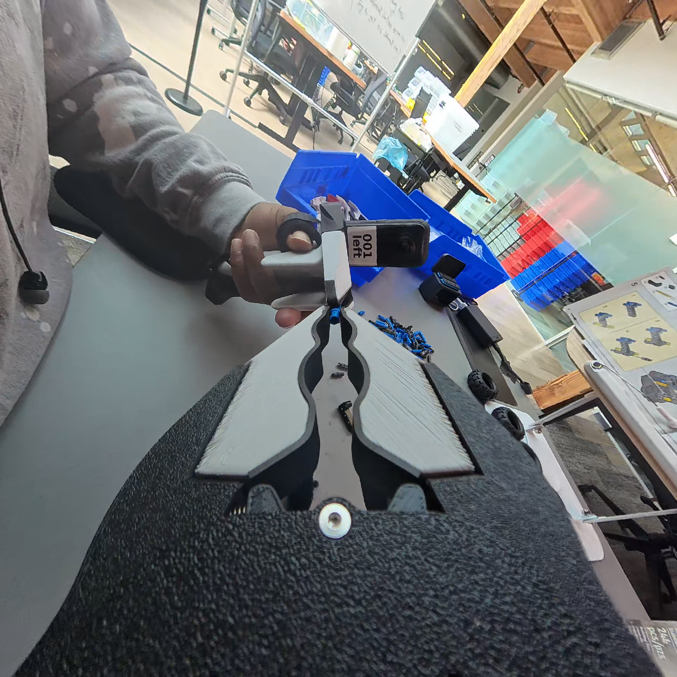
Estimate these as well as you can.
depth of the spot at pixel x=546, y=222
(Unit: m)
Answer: 4.412
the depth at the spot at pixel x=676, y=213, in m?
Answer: 3.094
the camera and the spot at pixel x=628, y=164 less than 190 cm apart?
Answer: No.
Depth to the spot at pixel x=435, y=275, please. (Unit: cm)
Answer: 59.7
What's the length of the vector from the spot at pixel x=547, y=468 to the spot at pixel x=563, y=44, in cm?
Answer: 780.4
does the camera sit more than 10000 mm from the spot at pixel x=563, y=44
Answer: No.
